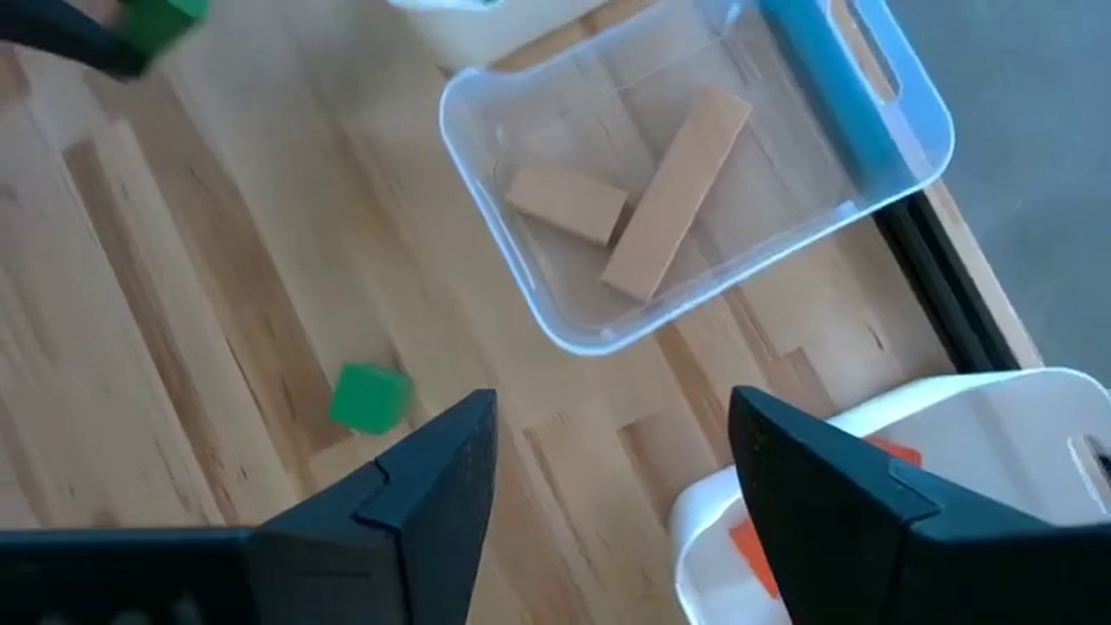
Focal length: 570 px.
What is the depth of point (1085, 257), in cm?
110.2
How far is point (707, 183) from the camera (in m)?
0.302
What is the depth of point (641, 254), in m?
0.302
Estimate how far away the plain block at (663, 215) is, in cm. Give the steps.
Actual size ~ 12.1 cm
Edge pixels: (624, 290), (728, 94)
Size in the image = sqrt((728 - 624)**2 + (290 - 94)**2) = 222 px
Depth = focal length * actual size / size in the image = 570 * 12.1 / 222 = 31.1 cm
